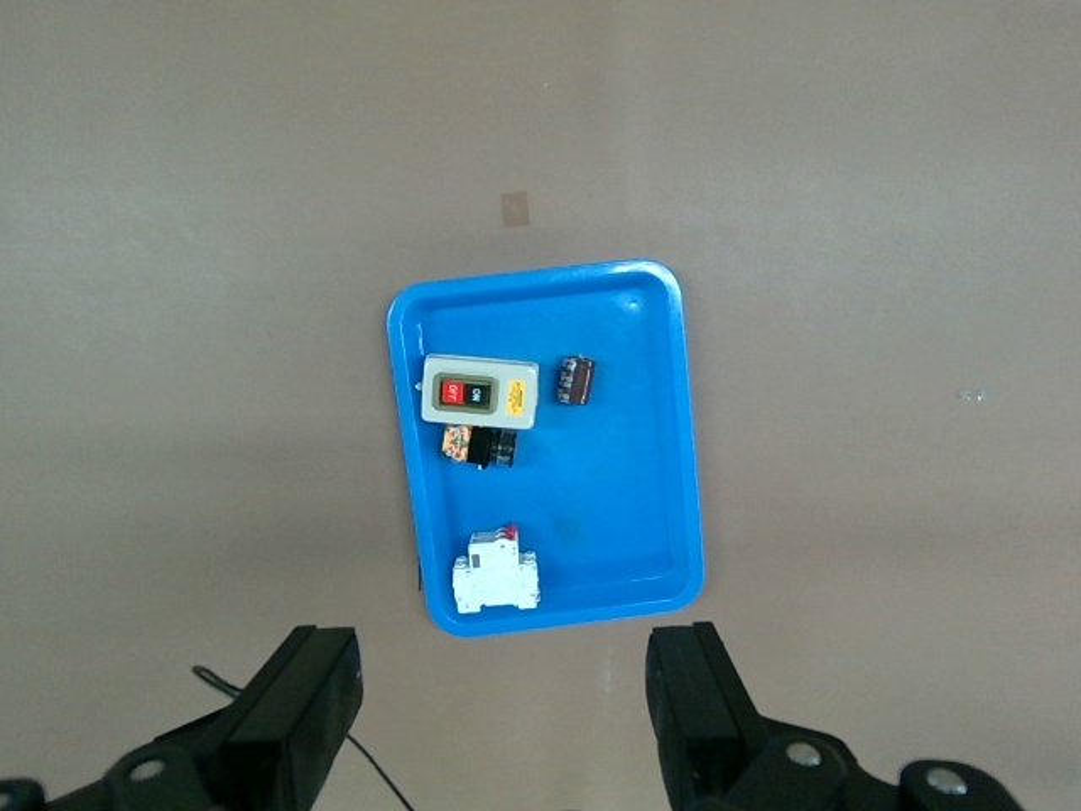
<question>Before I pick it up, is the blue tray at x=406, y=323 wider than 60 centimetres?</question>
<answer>No</answer>
